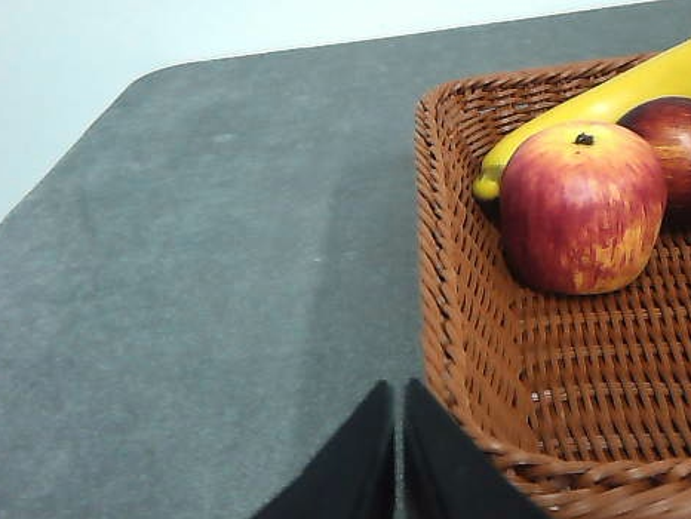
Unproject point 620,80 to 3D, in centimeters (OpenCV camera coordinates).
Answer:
(14.6, -9.5, 34.5)

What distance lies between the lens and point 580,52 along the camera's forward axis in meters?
0.576

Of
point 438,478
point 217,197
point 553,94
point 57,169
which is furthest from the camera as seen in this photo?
point 57,169

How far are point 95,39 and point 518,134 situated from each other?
0.514 m

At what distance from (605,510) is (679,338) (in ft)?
0.432

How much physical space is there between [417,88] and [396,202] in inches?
7.69

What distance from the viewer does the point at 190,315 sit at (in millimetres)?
351

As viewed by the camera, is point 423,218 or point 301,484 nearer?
point 301,484

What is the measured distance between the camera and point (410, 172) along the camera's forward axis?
1.435 ft

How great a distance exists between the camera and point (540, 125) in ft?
1.138

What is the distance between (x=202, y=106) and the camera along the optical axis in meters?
0.622

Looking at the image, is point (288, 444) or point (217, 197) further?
point (217, 197)

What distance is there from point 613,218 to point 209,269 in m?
0.220

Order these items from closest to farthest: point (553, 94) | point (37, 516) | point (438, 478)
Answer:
point (438, 478)
point (37, 516)
point (553, 94)

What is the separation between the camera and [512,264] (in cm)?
30.3

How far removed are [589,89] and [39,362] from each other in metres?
0.331

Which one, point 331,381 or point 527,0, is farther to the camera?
point 527,0

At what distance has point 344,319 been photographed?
1.070 ft

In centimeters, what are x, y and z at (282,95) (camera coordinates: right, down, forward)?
(-5.6, -14.7, 60.7)

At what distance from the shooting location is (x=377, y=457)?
9.5 centimetres

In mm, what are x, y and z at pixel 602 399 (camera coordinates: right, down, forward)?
(97, 53, 249)

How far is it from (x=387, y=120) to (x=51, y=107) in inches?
16.25

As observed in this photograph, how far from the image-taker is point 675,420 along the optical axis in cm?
23.5
